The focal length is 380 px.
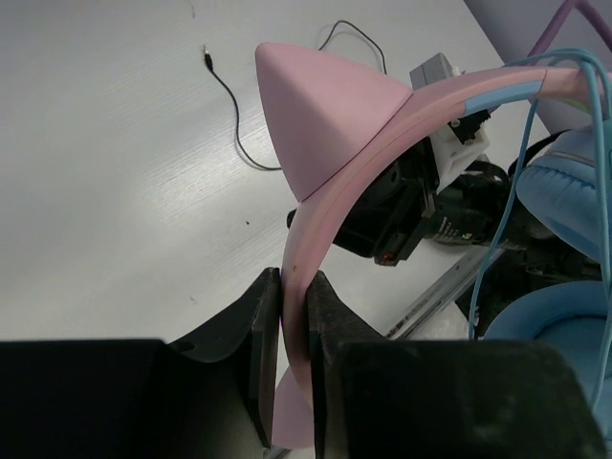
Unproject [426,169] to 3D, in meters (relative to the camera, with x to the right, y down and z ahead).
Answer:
(0.083, -0.046, 0.263)

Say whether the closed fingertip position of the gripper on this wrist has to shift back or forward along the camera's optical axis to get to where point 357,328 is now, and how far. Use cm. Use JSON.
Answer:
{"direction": "back", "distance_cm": 6.3}

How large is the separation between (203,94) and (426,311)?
0.434 meters

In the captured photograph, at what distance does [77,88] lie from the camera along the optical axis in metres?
0.446

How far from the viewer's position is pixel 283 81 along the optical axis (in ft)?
0.364

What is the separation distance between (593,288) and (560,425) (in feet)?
0.572

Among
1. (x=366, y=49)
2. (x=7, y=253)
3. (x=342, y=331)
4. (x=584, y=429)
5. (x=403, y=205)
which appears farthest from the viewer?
(x=366, y=49)

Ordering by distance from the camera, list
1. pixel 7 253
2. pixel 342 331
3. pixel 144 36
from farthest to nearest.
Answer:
pixel 144 36 → pixel 7 253 → pixel 342 331

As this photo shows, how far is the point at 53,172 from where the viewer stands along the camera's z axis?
424 millimetres

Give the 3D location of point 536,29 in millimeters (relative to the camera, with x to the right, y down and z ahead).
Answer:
(381, -344, 619)

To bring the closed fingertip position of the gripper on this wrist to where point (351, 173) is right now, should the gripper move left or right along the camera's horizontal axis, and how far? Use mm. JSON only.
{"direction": "right", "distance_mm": 18}

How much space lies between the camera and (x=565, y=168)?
0.424 feet

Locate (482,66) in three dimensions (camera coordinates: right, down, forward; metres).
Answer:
(0.308, -0.298, 0.657)

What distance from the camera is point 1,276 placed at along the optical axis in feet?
1.291

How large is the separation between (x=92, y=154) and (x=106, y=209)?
69 millimetres

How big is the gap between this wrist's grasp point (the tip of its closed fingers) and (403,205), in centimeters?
15.3

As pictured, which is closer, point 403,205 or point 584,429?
point 584,429

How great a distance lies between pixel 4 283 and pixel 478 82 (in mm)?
480

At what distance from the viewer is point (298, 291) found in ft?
0.400

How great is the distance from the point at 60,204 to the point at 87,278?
0.297 ft

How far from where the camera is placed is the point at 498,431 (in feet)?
0.095

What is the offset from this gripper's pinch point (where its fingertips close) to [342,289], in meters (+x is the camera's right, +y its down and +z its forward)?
(0.052, 0.058, 0.364)

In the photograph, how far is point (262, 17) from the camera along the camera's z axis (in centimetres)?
53.8

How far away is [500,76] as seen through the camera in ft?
0.344

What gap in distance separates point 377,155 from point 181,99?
0.446 meters

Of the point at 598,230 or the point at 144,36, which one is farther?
the point at 144,36

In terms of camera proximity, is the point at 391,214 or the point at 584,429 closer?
the point at 584,429
